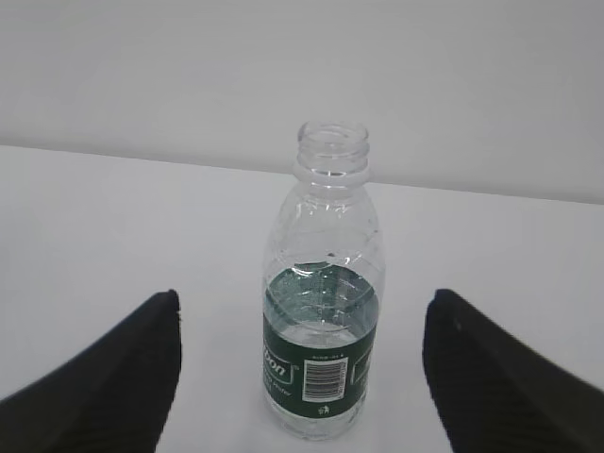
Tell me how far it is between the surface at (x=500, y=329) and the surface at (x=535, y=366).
They're about 0.014m apart.
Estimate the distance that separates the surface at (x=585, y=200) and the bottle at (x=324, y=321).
About 0.433m apart.
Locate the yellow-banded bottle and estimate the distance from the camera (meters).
I don't see any yellow-banded bottle in this image.
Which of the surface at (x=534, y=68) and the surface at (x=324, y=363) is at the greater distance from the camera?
The surface at (x=534, y=68) is further away.
